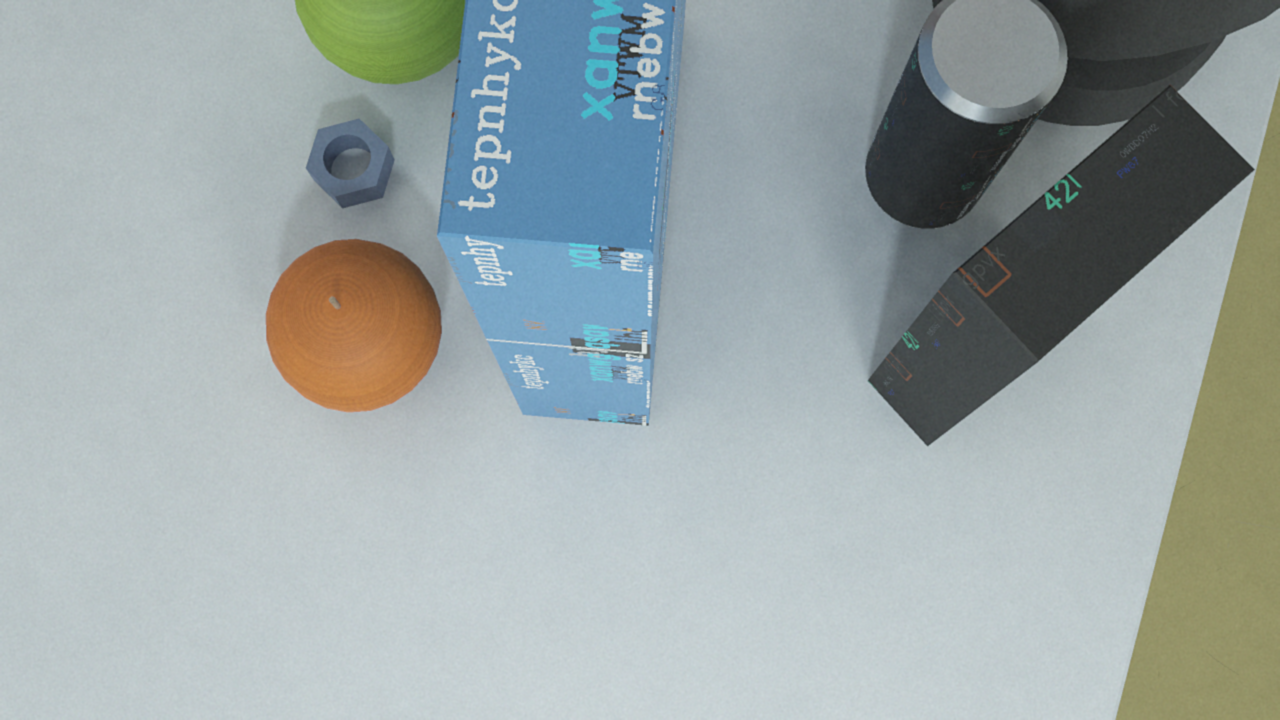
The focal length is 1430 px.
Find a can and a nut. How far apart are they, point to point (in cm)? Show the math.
Can: pixel (963, 107), depth ≈ 50.5 cm
Nut: pixel (340, 143), depth ≈ 63.2 cm
Offset across the image ≈ 24.6 cm
Depth offset = 63.2 - 50.5 = 12.7 cm
Distance = √(offset across the image² + depth offset²) = √(24.6² + 12.7²) = 27.7 cm
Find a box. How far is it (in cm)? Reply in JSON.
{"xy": [565, 194], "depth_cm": 36.0}
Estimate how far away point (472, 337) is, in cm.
62.3
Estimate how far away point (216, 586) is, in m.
0.60
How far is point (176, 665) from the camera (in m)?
0.59
